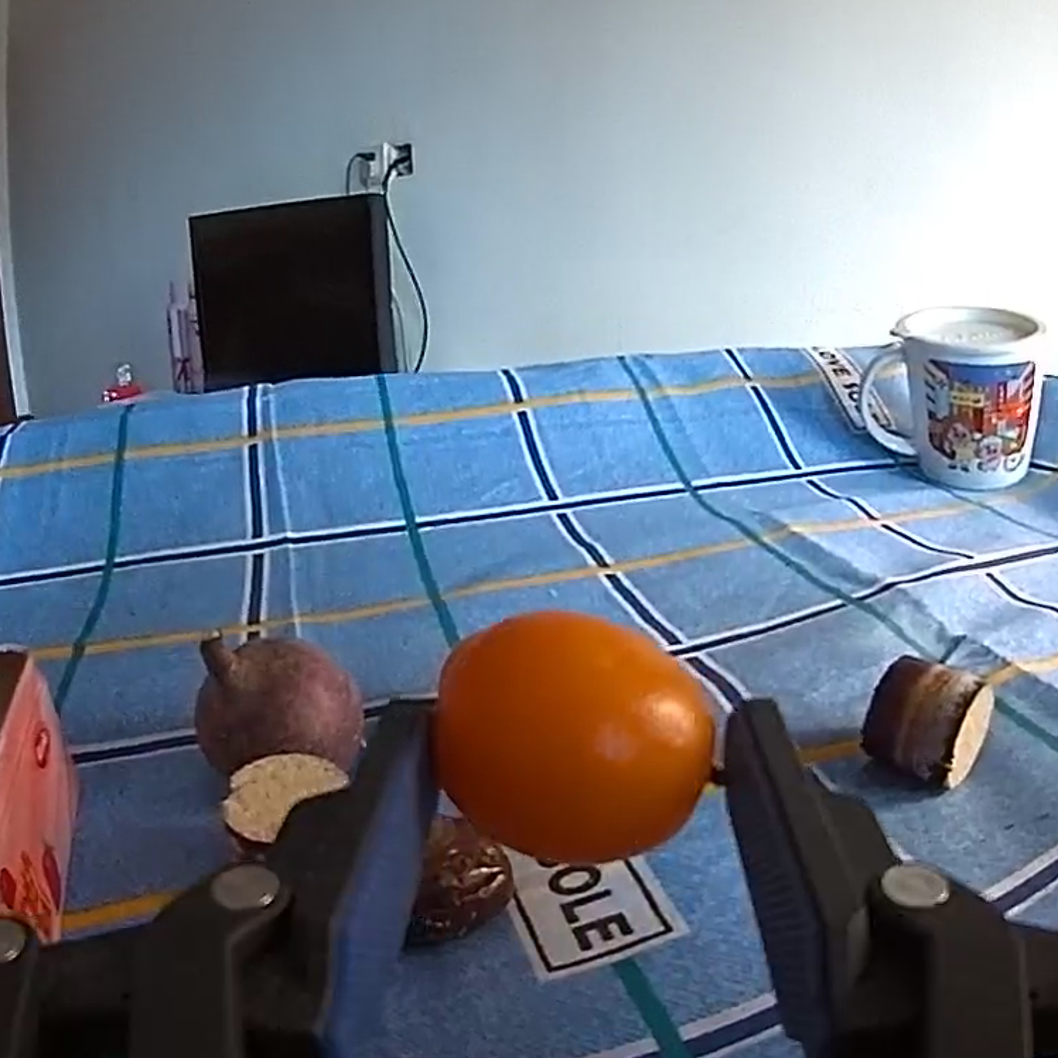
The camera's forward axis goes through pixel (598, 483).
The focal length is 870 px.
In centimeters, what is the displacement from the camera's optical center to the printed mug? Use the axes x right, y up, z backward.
(22.5, 7.5, -46.0)
